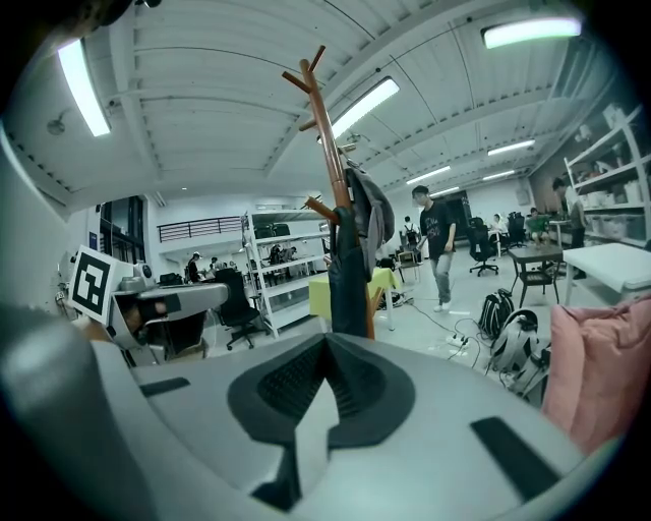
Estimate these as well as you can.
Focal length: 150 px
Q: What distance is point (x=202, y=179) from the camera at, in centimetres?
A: 212.6 cm
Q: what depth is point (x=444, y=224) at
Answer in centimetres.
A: 152.1 cm
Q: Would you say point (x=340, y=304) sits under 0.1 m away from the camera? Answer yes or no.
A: No
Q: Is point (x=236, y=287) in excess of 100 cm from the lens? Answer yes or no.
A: Yes
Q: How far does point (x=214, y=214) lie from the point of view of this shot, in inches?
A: 173.2 in
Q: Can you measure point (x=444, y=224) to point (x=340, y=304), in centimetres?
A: 191.3 cm
